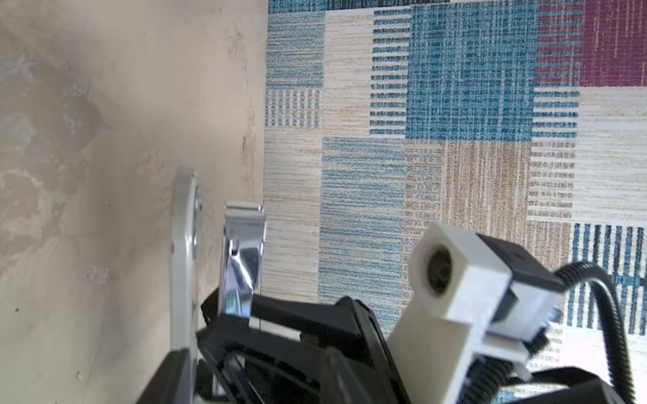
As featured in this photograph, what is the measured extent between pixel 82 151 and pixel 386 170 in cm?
56.5

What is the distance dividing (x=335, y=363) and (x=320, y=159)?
60.2 cm

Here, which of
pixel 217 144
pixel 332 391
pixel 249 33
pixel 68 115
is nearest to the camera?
pixel 332 391

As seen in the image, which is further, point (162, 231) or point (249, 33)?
point (249, 33)

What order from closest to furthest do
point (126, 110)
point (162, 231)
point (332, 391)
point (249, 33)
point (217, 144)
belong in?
1. point (332, 391)
2. point (126, 110)
3. point (162, 231)
4. point (217, 144)
5. point (249, 33)

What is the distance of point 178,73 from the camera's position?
0.26 meters

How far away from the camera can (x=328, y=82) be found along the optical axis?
2.166 feet

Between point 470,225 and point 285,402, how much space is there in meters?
0.57

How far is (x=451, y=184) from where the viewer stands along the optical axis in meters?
0.67

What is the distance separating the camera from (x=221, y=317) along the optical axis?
0.528 ft

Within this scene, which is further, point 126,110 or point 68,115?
point 126,110

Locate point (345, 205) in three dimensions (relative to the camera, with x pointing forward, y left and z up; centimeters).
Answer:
(69.1, -3.3, -0.3)

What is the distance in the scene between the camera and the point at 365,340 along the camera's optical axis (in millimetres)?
195

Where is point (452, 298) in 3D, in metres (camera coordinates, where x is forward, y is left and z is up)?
(0.159, -0.048, -0.034)

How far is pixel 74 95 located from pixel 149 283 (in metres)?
0.14

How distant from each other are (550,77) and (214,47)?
554mm

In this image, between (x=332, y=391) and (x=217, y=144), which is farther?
(x=217, y=144)

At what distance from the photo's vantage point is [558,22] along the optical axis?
627mm

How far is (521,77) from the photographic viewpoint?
25.27 inches

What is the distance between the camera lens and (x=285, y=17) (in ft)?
2.12

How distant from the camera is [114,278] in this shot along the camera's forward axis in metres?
0.20

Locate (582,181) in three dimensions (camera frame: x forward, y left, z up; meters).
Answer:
(0.659, -0.397, 0.036)

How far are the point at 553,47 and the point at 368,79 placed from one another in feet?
0.93
